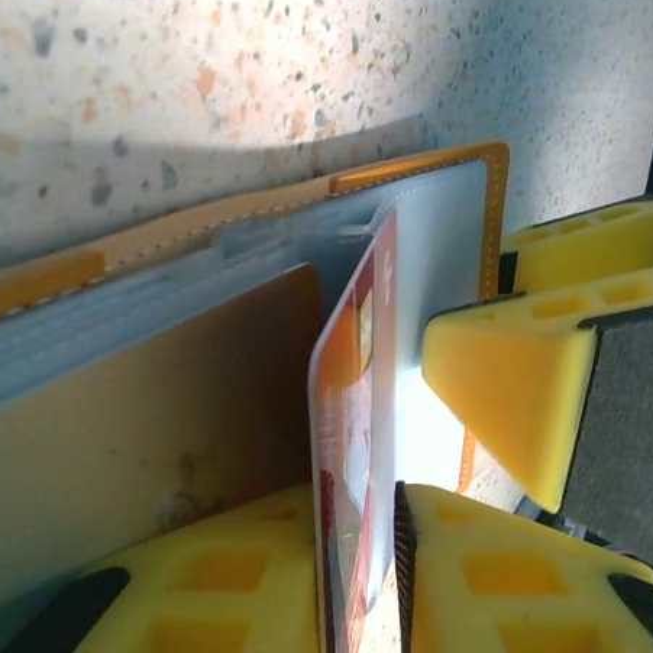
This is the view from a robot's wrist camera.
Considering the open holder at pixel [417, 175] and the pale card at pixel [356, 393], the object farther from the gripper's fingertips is the open holder.
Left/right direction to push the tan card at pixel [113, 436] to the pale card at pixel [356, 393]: right.
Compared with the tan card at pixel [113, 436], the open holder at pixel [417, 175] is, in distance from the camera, farther.
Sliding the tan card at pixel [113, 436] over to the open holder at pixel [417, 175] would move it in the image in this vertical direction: up.
